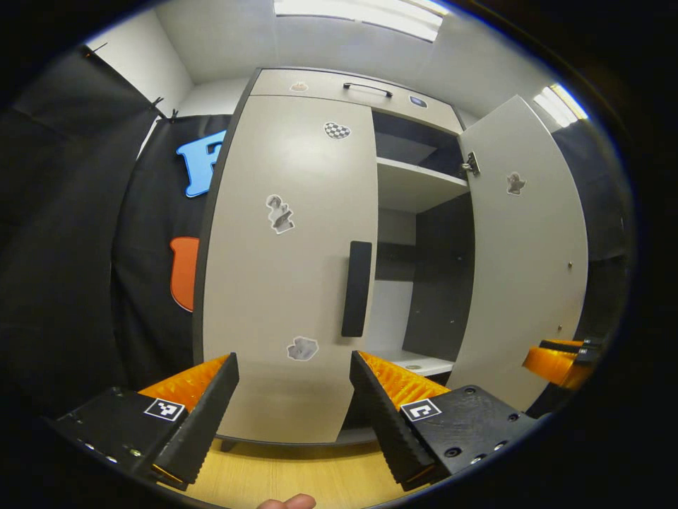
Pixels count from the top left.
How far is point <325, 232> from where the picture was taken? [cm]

31.1 cm

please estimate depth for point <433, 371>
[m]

0.365 m

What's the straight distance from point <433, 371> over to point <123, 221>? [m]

0.990 m

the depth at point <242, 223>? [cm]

28.4 cm

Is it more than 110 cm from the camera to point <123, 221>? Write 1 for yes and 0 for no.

0

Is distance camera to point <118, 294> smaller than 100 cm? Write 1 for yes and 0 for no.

1

